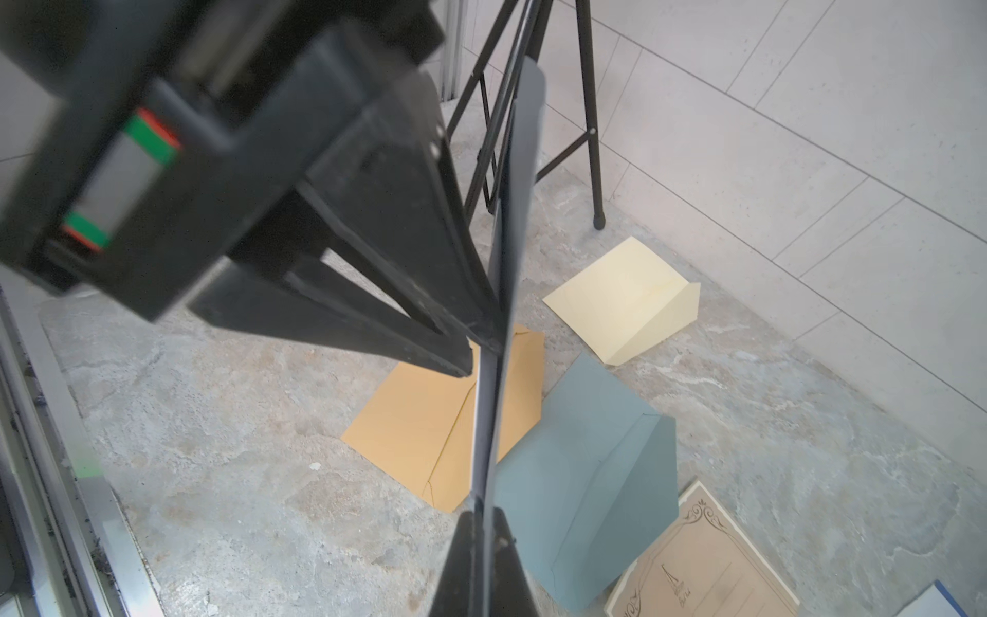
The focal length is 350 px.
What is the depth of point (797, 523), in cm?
36.7
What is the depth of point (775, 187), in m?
0.439
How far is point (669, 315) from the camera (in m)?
0.491
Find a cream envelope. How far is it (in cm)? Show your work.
Location: (628, 301)
Edges: (598, 259), (657, 343)
Apparent size = √((657 - 598)² + (343 - 259)²) = 103 px
True size ≈ 14.1 cm
Distance = focal length · true size / apparent size = 350 · 14.1 / 103 = 47.9 cm
